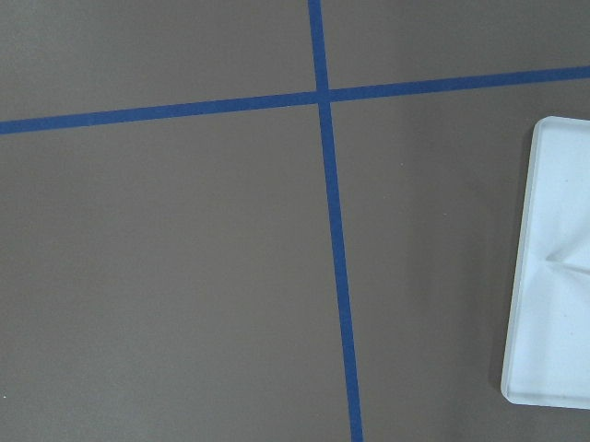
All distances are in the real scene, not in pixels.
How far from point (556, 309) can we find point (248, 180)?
28.2 centimetres

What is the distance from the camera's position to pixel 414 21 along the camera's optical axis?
1.139ft

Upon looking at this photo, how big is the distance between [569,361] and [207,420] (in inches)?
12.32

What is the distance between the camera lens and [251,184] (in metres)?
0.351

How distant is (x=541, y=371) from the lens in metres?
0.367

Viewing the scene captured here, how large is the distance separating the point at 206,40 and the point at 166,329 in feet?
0.778

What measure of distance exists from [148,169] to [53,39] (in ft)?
0.415

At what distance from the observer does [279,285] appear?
357 mm

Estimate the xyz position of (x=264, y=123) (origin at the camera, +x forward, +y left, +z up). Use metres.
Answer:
(0.348, 0.025, 0.081)

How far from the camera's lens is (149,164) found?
347 mm

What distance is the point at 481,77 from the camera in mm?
352

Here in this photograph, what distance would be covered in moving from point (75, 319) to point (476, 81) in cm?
38.4

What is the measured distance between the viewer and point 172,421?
0.362 metres

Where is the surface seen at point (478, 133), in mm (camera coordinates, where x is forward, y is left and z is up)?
(355, -152, 74)

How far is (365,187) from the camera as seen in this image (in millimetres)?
354

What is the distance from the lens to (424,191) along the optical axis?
0.356 meters

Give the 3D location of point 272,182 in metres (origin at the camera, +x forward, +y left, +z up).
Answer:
(0.352, 0.019, 0.034)

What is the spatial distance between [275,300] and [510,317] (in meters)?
0.200
